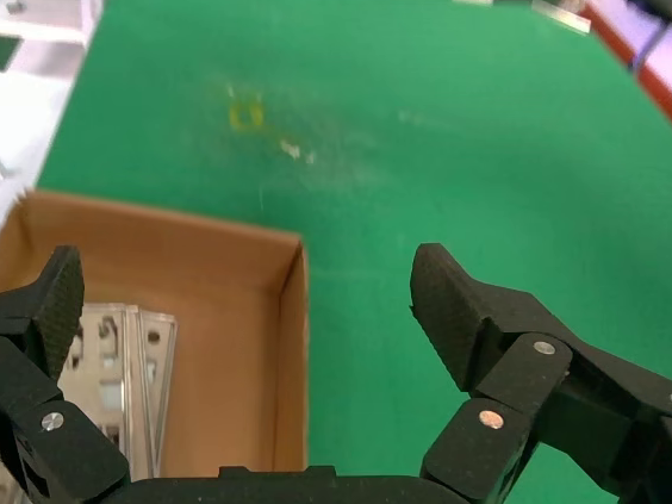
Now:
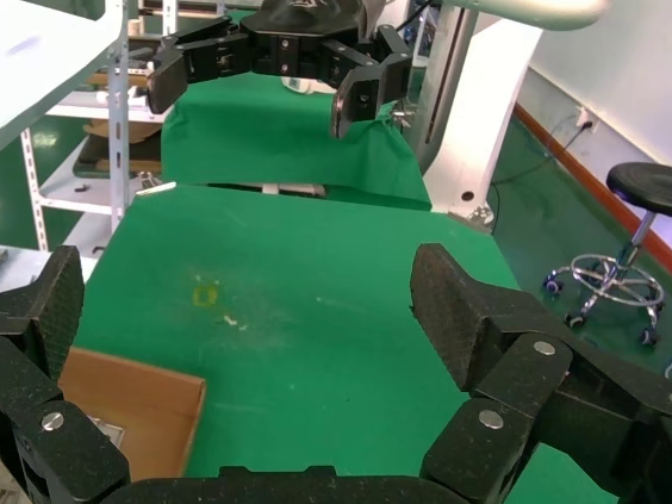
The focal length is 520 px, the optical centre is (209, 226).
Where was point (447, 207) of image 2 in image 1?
hidden
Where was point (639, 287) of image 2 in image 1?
hidden
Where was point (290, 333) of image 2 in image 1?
[377, 163]
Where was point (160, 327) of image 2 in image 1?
[193, 161]
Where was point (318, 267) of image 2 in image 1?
[390, 74]
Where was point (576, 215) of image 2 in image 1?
hidden
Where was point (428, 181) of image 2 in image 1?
out of view
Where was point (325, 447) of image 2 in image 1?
hidden
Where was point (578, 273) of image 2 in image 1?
hidden
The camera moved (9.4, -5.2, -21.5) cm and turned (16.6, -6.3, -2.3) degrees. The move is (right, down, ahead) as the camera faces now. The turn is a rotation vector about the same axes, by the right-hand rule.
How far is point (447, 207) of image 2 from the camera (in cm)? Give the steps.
Same point in image 1: hidden, so can't triangulate
Depth ≈ 195.6 cm
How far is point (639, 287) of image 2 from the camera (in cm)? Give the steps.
Same point in image 1: hidden, so can't triangulate
Depth ≈ 205.3 cm
